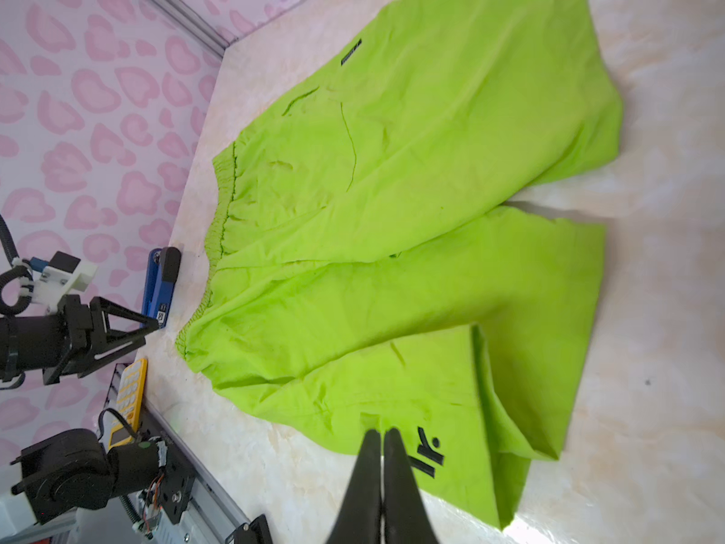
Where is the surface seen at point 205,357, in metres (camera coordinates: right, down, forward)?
(-0.219, 0.111, 0.439)

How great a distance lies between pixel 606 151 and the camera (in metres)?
0.198

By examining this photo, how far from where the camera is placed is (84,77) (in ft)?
1.984

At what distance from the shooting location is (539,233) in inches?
8.68

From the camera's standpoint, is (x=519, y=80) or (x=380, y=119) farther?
(x=380, y=119)

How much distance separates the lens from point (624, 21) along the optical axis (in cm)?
22.1

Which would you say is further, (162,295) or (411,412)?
(162,295)

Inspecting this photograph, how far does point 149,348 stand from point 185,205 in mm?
280

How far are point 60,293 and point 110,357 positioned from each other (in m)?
0.093

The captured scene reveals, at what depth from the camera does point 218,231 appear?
502mm

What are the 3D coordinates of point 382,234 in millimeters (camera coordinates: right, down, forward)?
(20, -34, 290)

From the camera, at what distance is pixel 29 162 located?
57.3cm

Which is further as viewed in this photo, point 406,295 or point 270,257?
point 270,257

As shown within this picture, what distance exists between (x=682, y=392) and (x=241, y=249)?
1.456 feet

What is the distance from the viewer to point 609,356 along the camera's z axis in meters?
0.187

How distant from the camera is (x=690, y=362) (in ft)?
0.538

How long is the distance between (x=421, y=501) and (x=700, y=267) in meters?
0.219

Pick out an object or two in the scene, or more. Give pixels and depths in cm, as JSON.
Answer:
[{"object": "small black logo", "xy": [427, 454], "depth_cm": 20.4}]
